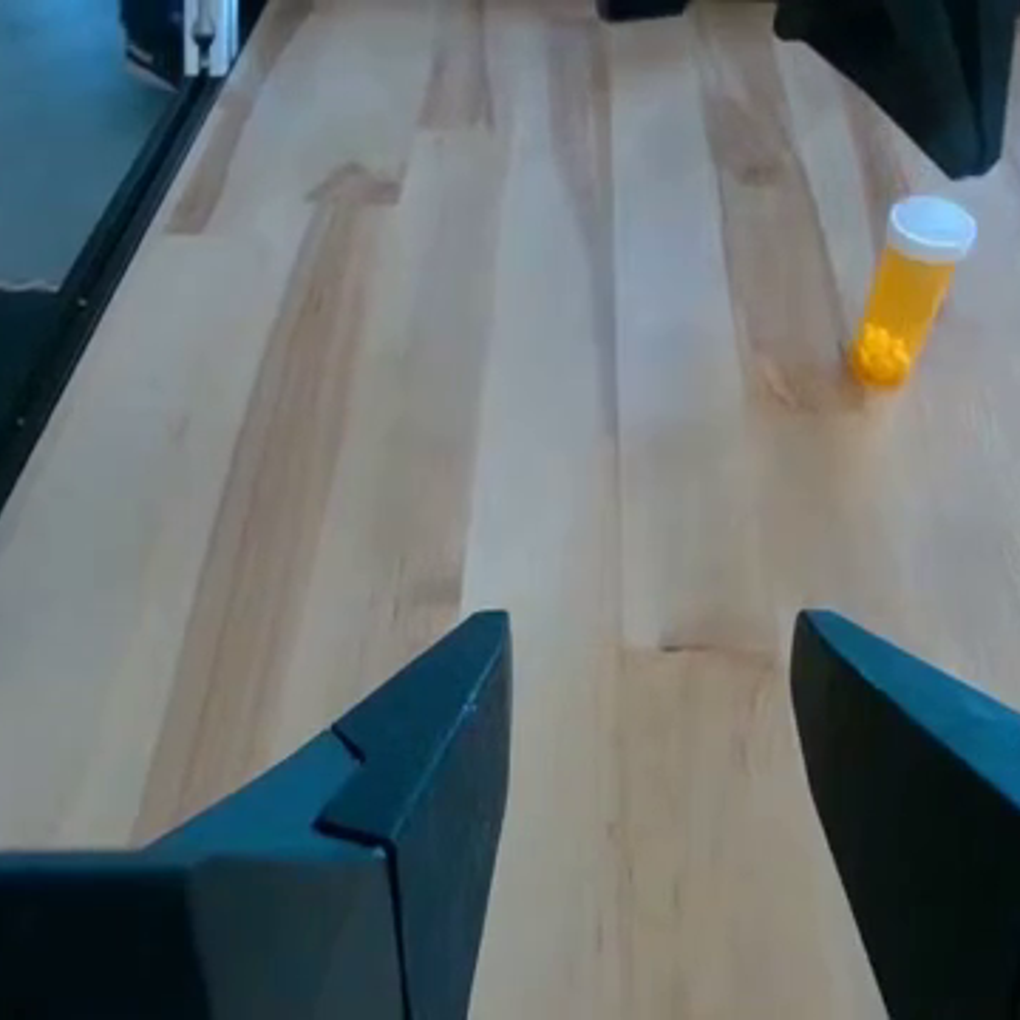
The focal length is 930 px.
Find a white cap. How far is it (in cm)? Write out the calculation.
Pixel: (927, 222)
Endpoints: (888, 229), (976, 229)
Size in the image = 976 - 888 = 88 px
True size ≈ 2.6 cm
Depth = focal length * true size / size in the image = 930 * 2.6 / 88 = 27.5 cm
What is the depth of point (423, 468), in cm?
29.1
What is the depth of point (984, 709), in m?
0.079
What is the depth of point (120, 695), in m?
0.238
